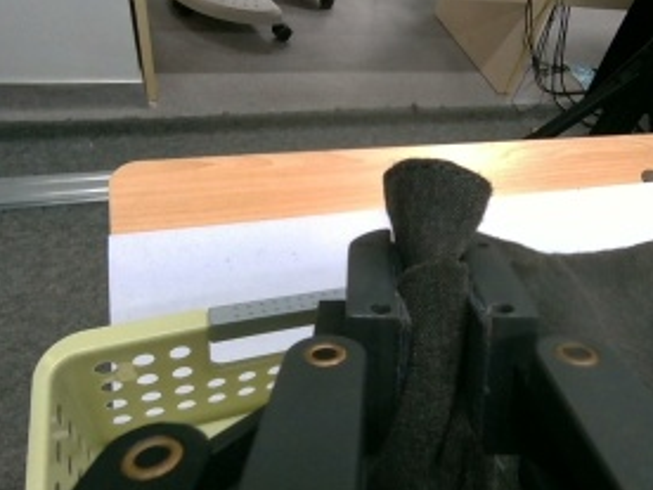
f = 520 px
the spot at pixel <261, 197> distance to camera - 0.43m
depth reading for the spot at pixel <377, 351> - 0.08m
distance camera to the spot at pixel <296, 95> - 1.56m
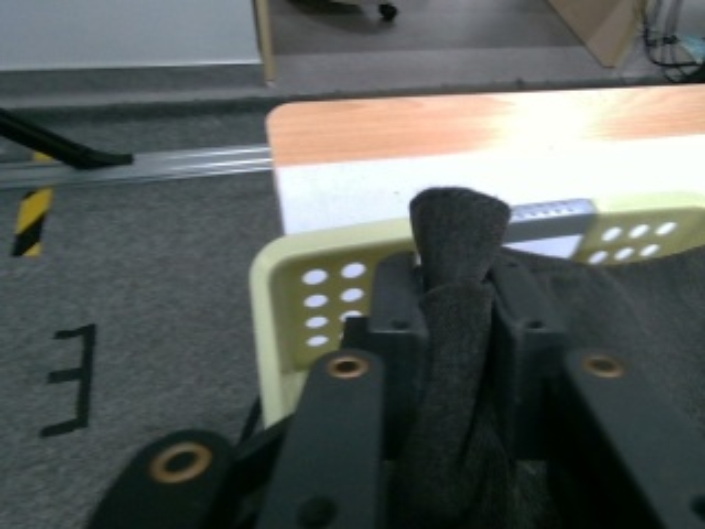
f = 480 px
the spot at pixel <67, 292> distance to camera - 0.96m
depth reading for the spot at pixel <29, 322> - 0.92m
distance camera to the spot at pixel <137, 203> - 1.10m
